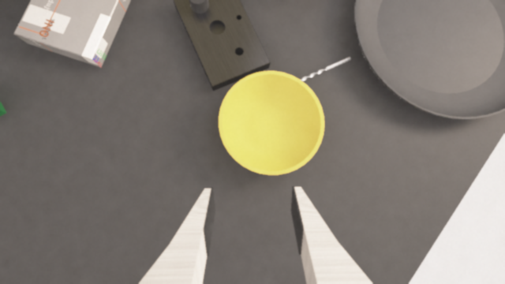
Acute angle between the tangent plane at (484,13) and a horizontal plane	0 degrees
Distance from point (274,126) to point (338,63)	0.09 metres
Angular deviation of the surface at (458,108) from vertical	68 degrees
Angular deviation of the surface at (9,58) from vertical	90 degrees
